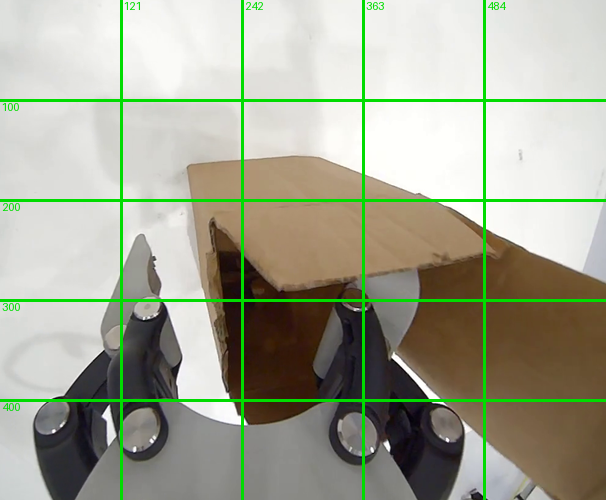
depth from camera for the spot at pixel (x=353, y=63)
6.3 inches

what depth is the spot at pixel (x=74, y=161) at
5.0 inches

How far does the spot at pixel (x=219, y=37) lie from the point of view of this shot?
5.1 inches

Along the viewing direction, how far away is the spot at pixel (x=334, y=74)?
6.3 inches

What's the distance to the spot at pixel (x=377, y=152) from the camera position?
7.6 inches

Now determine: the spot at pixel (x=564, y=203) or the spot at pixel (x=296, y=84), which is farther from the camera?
the spot at pixel (x=564, y=203)

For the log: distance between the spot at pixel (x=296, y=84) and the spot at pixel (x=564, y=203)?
11.8 inches

